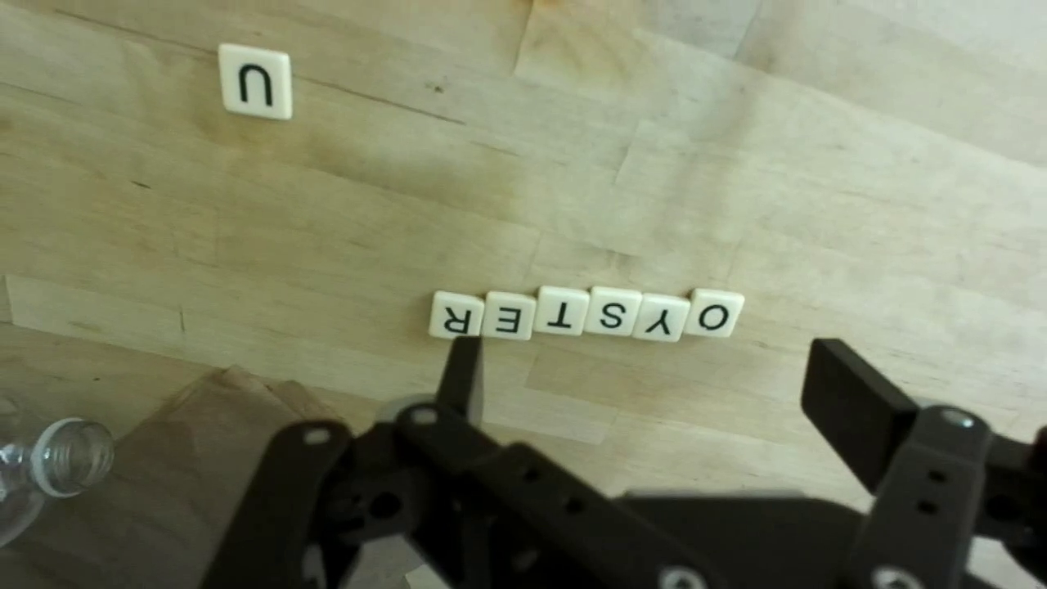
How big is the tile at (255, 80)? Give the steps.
Actual span: about 2.0 cm
Endpoints: (220, 78), (291, 84)
Span in pixels = sqrt((291 - 220)^2 + (84 - 78)^2) = 71 px
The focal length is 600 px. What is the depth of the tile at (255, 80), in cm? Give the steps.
Depth = focal length * actual span / span in pixels = 600 * 2.0 / 71 = 16.9 cm
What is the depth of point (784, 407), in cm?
25.4
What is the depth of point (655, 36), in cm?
17.2
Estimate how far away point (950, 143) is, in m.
0.19
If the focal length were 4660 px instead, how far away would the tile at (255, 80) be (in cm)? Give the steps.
Depth = focal length * actual span / span in pixels = 4660 * 2.0 / 71 = 131.3 cm
